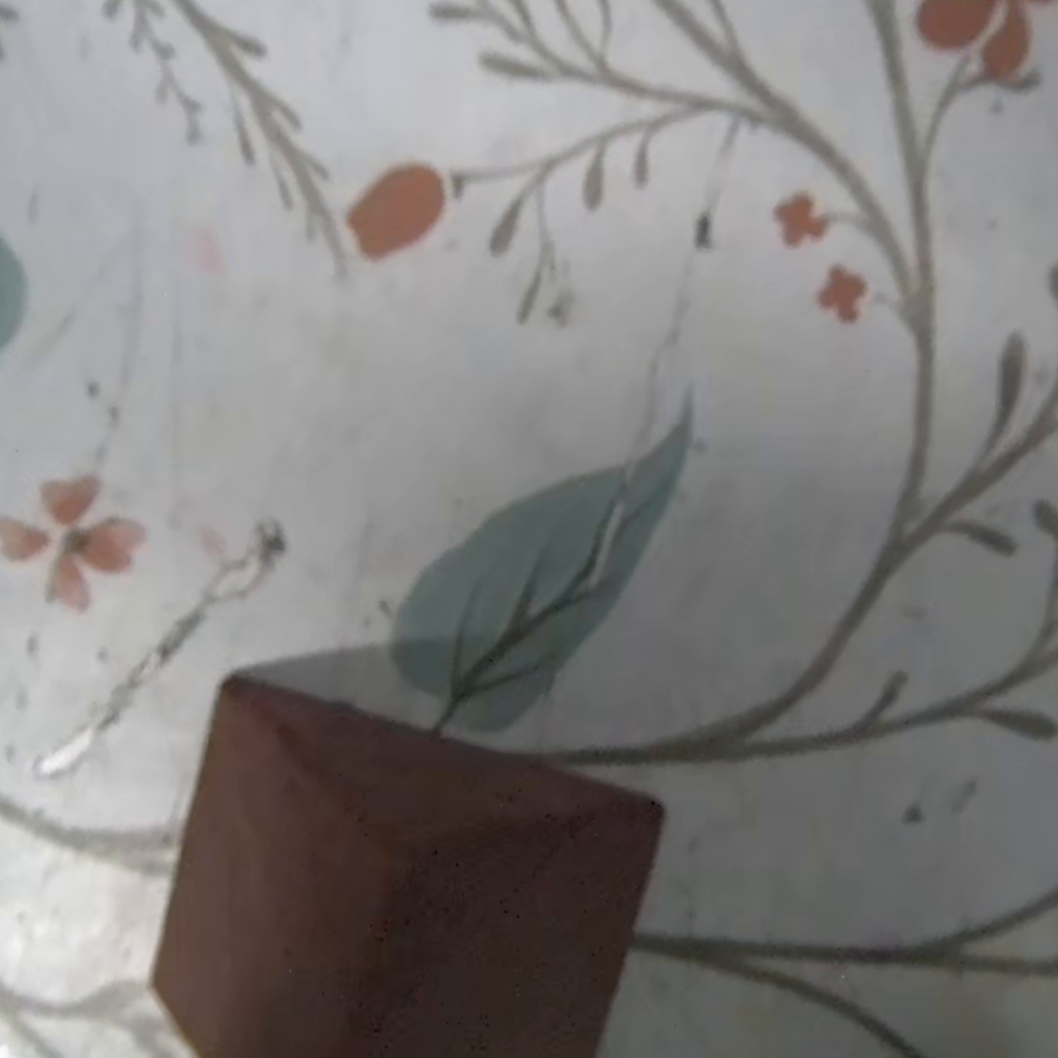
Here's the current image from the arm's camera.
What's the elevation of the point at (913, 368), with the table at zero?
0.000 m

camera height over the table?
0.089 m

